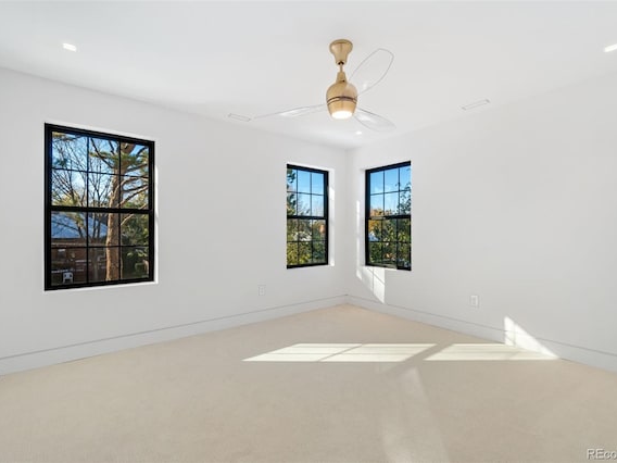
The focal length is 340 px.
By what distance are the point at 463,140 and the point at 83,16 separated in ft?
12.3

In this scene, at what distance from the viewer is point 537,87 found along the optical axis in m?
3.15

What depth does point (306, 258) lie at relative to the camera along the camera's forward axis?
5195 mm

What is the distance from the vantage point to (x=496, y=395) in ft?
8.01

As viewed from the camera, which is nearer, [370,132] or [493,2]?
[493,2]

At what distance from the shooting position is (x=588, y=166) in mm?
3027

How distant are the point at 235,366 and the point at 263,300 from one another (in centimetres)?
158

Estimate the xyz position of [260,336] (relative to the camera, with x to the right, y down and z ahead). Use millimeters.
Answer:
(-555, 1203, 3871)

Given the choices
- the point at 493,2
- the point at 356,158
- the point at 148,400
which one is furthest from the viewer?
the point at 356,158

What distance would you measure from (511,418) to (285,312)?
3.09 m

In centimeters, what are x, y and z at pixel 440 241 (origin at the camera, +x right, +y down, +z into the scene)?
(166, 13, 424)

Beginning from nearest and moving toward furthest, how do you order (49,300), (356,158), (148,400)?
(148,400) → (49,300) → (356,158)

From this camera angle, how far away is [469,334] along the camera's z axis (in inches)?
153

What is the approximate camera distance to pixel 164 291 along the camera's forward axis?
371 centimetres

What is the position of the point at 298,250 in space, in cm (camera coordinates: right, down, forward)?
(-16, 29, 507)

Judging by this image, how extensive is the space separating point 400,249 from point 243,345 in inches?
99.9

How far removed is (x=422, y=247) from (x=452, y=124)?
61.7 inches

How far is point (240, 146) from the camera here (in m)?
4.34

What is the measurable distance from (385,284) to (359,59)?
125 inches

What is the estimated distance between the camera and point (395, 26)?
2.22m

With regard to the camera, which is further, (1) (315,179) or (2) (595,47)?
(1) (315,179)

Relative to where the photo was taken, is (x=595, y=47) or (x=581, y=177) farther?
(x=581, y=177)

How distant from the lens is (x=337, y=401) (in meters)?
2.37
